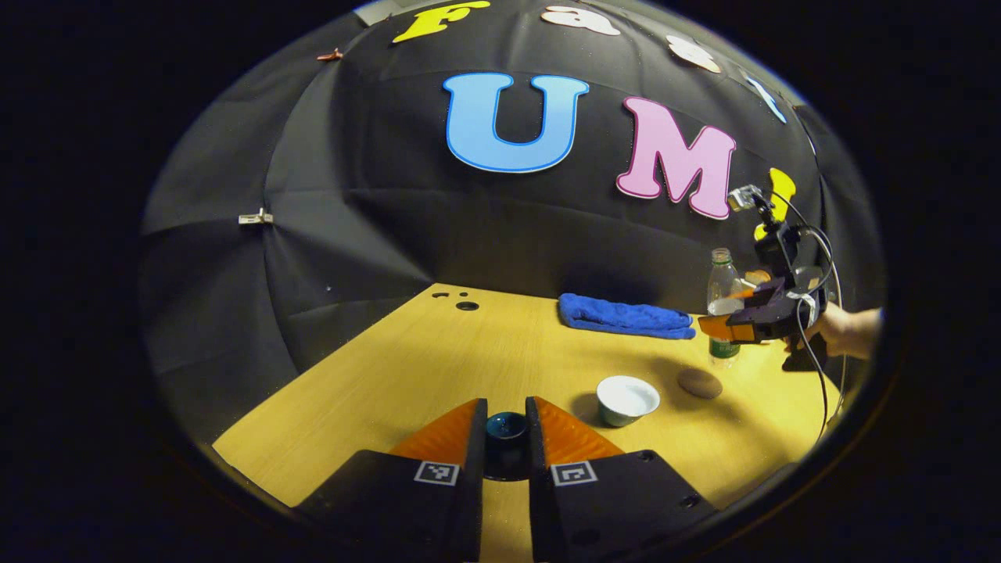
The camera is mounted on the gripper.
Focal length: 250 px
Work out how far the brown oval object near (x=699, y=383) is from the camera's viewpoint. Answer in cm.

31.0 centimeters.

